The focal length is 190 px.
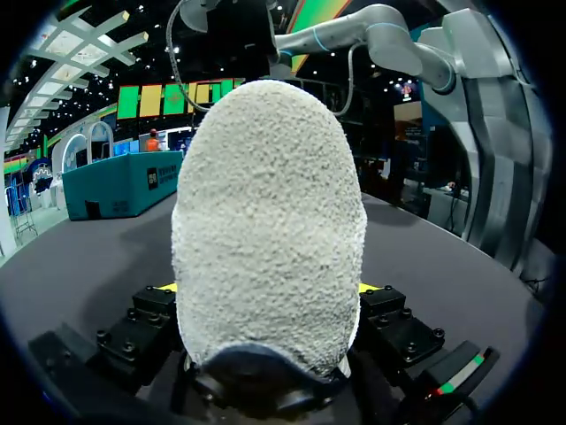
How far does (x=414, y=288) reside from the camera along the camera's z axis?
0.436 feet

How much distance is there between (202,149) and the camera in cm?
5.5

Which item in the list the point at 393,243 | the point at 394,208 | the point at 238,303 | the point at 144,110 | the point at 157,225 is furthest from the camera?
the point at 144,110

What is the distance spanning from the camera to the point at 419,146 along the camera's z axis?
5.452 ft

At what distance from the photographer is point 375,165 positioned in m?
2.81

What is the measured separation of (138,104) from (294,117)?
5943mm

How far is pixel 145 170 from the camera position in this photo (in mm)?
371

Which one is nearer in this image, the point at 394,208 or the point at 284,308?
the point at 284,308

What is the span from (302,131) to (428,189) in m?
1.28

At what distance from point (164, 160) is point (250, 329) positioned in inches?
22.35

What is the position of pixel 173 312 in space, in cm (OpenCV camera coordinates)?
(-4.5, 4.5, 6.5)

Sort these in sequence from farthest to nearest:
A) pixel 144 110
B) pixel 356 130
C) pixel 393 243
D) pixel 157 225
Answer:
pixel 144 110 > pixel 356 130 > pixel 157 225 > pixel 393 243

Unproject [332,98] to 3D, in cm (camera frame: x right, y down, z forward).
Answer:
(80.2, -159.6, 223.2)

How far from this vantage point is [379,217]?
1.088 feet

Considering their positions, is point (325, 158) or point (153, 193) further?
point (153, 193)

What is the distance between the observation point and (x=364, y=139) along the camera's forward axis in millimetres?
2477

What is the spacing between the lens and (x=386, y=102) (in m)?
2.37

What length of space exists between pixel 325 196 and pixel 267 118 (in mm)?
30

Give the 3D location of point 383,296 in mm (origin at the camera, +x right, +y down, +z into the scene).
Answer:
(51, 40, 71)

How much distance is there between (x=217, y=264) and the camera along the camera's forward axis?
1.97 inches

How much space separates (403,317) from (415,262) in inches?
6.45

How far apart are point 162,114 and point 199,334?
548.5 centimetres

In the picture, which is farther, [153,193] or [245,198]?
[153,193]
